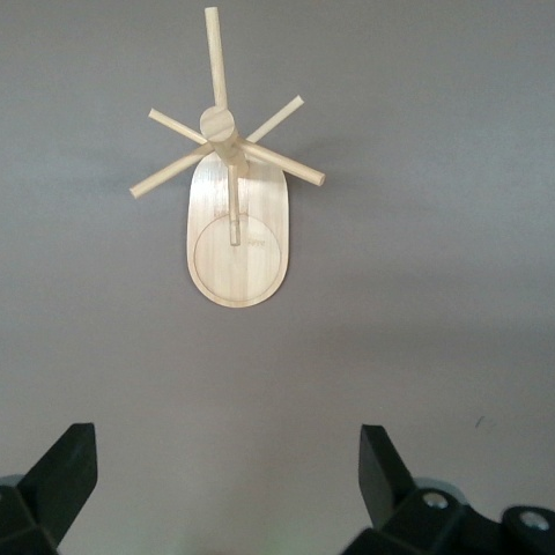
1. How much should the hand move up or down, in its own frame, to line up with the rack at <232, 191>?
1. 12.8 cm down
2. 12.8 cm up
2
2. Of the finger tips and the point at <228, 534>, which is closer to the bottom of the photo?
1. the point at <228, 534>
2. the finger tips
1
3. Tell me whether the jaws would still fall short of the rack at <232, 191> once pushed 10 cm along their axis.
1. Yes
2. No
1
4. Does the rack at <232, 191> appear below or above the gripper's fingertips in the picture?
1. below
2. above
2
